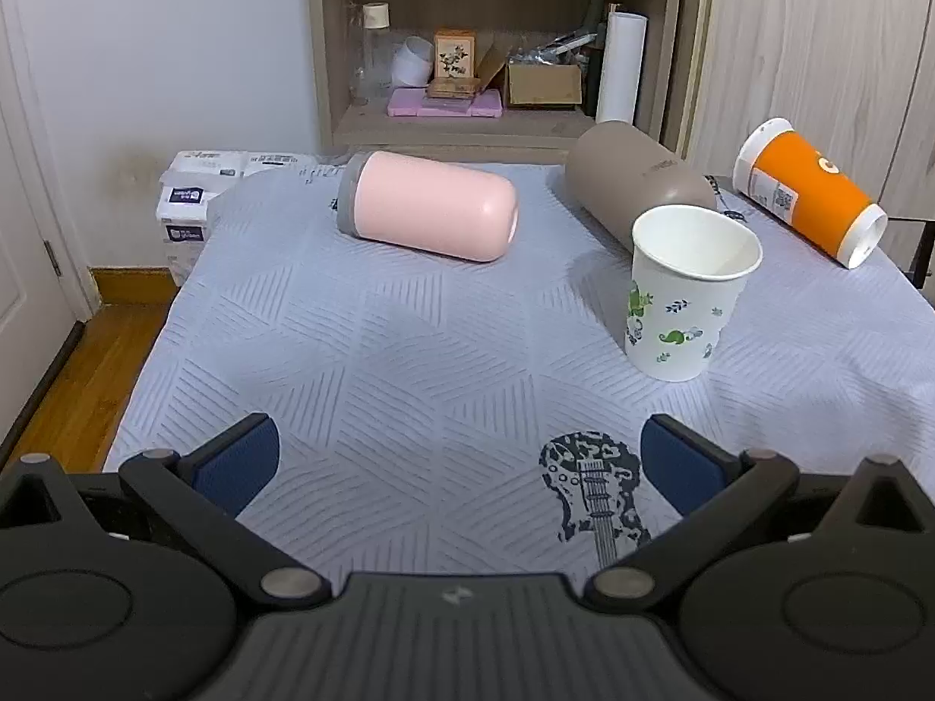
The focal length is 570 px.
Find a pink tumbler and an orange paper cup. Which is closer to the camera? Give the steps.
Pink tumbler: at (418, 203), depth ~ 36.7 cm
Orange paper cup: at (781, 172), depth ~ 42.1 cm
Depths: 36.7 < 42.1
Closer to the camera: pink tumbler
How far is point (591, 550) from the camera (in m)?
0.219
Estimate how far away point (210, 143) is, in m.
1.166
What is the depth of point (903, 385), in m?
0.288
